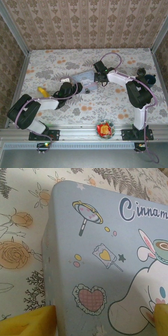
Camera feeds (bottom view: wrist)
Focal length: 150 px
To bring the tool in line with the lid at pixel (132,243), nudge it right.
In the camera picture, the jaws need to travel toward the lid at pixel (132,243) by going up.
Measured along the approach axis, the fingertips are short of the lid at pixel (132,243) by 3.4 centimetres.
